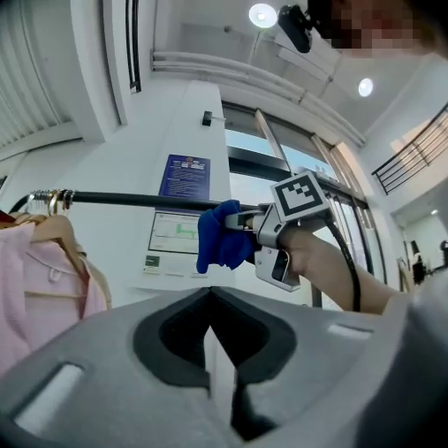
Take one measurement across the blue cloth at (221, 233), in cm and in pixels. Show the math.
True size ≈ 10.8 cm
Opposite edges: (217, 207), (226, 265)
Size in pixels = √((226 - 217)² + (265 - 207)²) = 59 px
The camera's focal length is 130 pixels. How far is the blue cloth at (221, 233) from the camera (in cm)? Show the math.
Depth = focal length × true size / size in pixels = 130 × 10.8 / 59 = 23.8 cm
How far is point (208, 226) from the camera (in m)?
0.231
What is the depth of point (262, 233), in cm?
17.6
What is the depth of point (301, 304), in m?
0.961
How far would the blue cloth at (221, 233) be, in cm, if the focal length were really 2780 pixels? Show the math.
Depth = focal length × true size / size in pixels = 2780 × 10.8 / 59 = 508.9 cm
